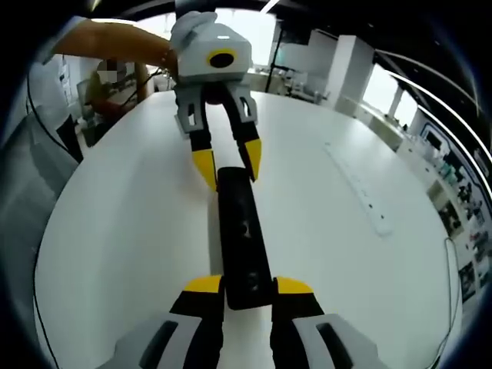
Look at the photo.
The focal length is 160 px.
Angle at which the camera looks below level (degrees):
44
